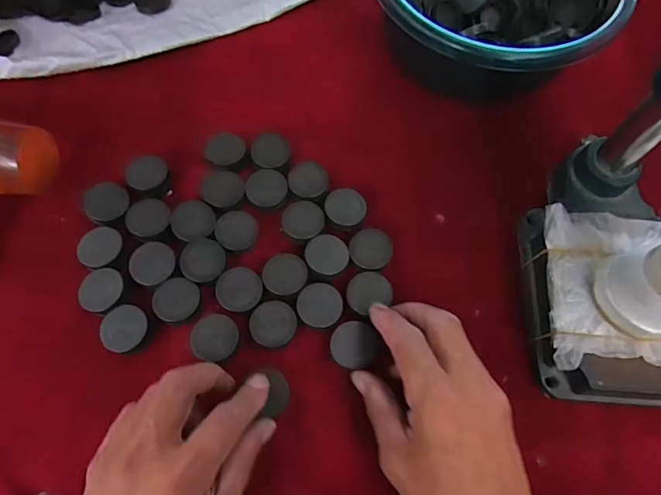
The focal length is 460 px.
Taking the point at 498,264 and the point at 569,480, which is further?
the point at 498,264

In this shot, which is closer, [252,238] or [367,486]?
[367,486]

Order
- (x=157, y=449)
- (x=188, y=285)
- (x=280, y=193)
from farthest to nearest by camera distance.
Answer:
(x=280, y=193), (x=188, y=285), (x=157, y=449)

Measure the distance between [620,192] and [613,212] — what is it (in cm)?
1.8

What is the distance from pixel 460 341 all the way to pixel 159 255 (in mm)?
215

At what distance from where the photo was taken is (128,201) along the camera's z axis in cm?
35.1

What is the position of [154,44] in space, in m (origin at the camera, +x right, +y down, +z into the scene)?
(-0.156, -0.180, 0.412)

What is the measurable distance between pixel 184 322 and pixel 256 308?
51mm

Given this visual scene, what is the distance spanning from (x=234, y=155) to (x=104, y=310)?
0.15m

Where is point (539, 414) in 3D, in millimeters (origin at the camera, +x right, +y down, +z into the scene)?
(140, 112, 311)

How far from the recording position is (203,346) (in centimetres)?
31.1

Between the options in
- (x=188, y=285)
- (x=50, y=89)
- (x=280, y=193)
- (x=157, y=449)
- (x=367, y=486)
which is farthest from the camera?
(x=50, y=89)

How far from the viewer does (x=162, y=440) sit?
0.24m

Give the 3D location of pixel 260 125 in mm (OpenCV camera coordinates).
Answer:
(-58, -100, 382)

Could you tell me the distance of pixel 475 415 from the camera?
23.9 centimetres

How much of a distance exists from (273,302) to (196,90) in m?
0.20

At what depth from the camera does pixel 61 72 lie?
0.39 meters

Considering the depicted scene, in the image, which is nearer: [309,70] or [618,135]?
[618,135]

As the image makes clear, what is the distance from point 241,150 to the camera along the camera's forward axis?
37.1 cm

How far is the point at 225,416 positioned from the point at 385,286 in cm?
13.7

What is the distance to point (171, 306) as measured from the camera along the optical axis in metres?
0.32

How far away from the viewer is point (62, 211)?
0.36 metres

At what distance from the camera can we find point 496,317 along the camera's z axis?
33.7 centimetres
